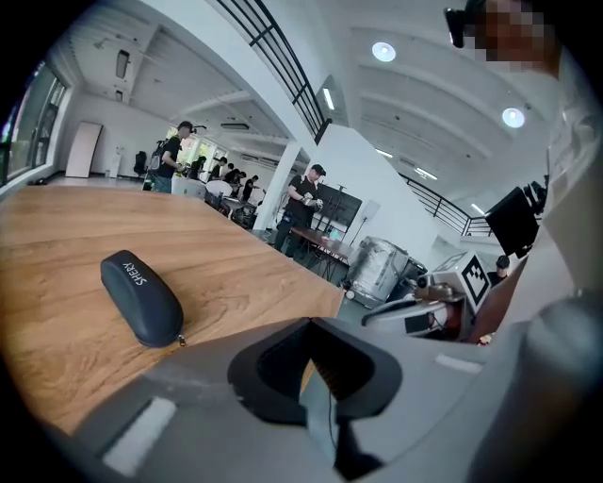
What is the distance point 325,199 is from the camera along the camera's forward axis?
337.0cm

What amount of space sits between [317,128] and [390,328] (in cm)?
466.8

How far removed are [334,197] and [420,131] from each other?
326.5cm

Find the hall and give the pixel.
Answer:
(307, 204)

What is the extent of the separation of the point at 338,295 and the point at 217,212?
25.81 inches

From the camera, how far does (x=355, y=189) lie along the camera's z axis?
3.190 m

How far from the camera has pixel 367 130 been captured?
3553mm

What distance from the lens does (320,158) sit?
11.011ft

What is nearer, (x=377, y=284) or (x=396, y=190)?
(x=377, y=284)

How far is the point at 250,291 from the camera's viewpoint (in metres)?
0.272

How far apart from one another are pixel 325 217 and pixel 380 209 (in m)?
1.308

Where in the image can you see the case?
(142, 297)

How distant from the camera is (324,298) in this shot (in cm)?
37.0

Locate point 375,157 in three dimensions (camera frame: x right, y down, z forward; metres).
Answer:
(1.702, -2.166, 2.973)

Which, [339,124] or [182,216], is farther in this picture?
[339,124]

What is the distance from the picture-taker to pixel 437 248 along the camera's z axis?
10.042 feet

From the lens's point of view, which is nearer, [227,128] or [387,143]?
[227,128]

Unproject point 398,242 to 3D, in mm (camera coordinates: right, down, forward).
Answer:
(2153, -60, 3007)

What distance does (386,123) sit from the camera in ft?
10.210
